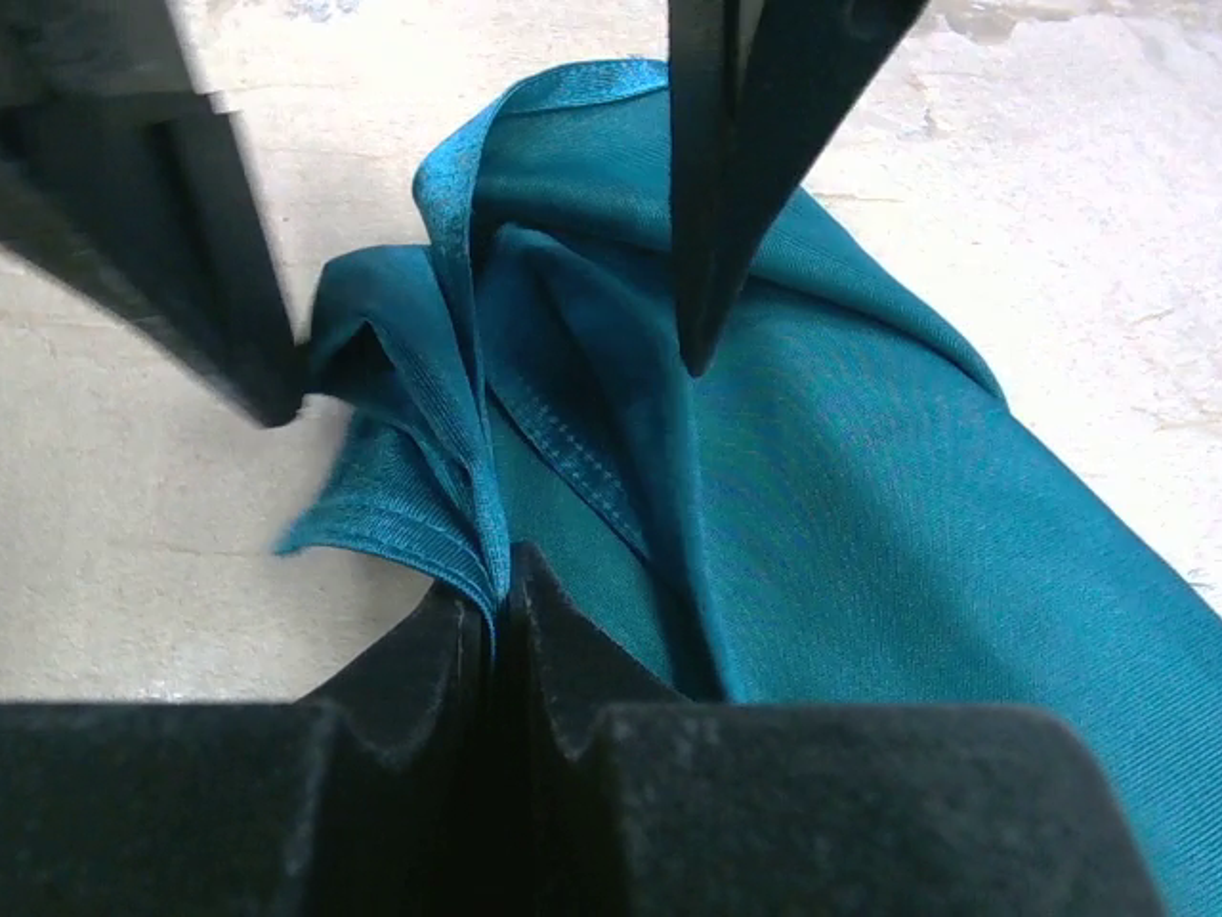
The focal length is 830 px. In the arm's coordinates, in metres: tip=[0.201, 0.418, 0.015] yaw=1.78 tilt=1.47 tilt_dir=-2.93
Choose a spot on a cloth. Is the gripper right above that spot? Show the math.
Cloth: pixel (806, 520)
Going straight down, the gripper lands at: (495, 557)
Offset right in the image ≈ 0.055 m
Offset up in the image ≈ 0.005 m
Image right, in the arm's axes = (cos(yaw), sin(yaw)) = (cos(1.78), sin(1.78)) = (-0.208, 0.978)
Image up, in the arm's axes = (-sin(yaw), cos(yaw)) = (-0.978, -0.208)
Move = offset right × image right + offset up × image up = 0.055 × (-0.208, 0.978) + 0.005 × (-0.978, -0.208) = (-0.016, 0.053) m
Target = tip + move = (0.201, 0.418) + (-0.016, 0.053) = (0.185, 0.471) m
Length of the move = √((-0.016)² + 0.053²) = 0.055 m
Lined up (within 0.02 m)? 0.055 ≥ 0.02, so no
